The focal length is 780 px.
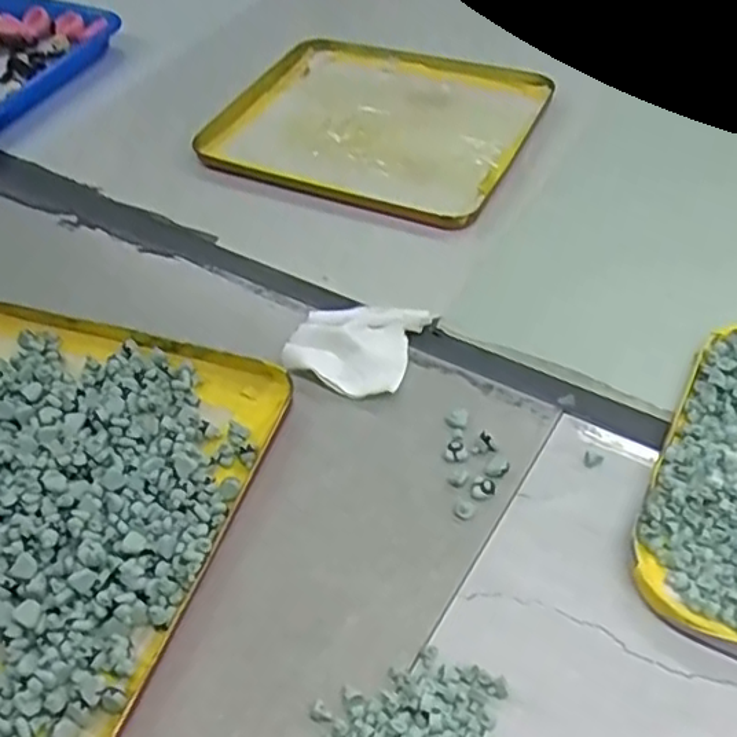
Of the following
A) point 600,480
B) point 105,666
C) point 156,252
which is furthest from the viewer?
point 156,252

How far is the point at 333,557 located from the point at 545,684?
11.6 cm

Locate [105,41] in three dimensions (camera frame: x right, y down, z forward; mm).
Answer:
(-253, -313, 752)

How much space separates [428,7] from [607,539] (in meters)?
0.67

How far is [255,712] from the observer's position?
1.134ft

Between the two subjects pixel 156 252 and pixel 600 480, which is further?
pixel 156 252

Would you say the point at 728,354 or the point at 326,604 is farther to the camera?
the point at 728,354

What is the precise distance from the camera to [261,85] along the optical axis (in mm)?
688

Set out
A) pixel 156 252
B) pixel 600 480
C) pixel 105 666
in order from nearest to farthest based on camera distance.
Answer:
pixel 105 666, pixel 600 480, pixel 156 252

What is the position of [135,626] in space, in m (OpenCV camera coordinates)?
(-0.111, 0.122, 0.372)

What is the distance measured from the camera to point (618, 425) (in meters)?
0.44

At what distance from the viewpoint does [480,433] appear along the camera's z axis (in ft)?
1.42

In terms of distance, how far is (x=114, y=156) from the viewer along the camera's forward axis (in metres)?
0.65

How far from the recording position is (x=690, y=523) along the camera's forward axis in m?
0.38

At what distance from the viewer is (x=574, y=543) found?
1.278 ft

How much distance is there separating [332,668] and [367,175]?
381 mm

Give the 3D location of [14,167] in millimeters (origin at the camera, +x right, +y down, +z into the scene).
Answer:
(-293, -167, 649)

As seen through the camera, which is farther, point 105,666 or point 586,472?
point 586,472

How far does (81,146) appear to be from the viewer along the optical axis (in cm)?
65.8

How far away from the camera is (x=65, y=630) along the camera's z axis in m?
0.37

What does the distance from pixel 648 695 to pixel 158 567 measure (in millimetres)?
233

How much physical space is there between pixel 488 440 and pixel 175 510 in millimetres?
170

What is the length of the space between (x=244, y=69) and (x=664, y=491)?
1.661 ft
